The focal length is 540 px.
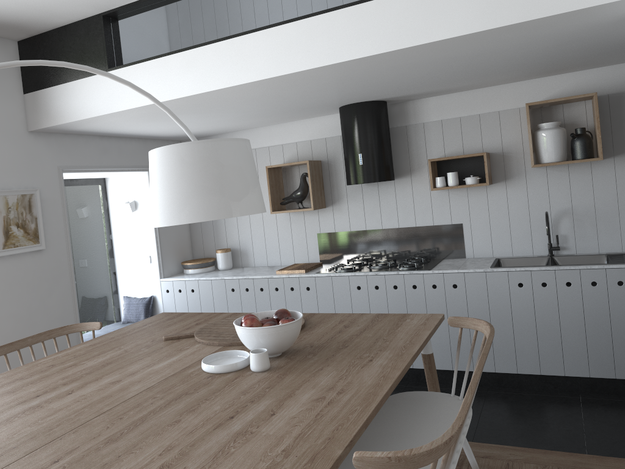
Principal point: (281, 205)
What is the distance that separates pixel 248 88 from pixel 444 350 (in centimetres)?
248

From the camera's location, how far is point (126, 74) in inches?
145

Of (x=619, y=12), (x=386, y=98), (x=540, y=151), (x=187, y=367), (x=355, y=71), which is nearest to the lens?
(x=187, y=367)

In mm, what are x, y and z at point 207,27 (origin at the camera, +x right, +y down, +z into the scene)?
(-473, -1139, 3444)

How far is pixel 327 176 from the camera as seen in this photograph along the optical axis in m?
5.10

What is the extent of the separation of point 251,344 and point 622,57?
131 inches

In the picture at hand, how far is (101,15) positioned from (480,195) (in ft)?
10.7

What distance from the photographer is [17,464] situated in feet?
5.25

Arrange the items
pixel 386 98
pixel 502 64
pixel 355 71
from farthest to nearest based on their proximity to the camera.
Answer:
pixel 386 98 → pixel 502 64 → pixel 355 71

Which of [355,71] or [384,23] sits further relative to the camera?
[355,71]

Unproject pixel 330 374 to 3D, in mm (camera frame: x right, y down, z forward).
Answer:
(192, 651, 2085)

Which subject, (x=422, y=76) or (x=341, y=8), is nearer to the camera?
(x=341, y=8)

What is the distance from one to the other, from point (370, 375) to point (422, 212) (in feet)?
9.53

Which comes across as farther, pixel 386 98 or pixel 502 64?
pixel 386 98

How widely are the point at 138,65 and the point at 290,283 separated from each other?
2210 mm

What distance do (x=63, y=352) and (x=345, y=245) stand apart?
284 centimetres

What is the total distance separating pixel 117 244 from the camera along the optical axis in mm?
5604

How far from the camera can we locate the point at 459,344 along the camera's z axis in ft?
8.13

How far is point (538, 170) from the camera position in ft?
14.1

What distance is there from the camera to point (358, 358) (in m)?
2.23

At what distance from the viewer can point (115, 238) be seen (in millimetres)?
5616

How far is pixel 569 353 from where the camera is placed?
3759mm

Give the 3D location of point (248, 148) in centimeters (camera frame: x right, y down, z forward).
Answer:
(-13, -22, 205)
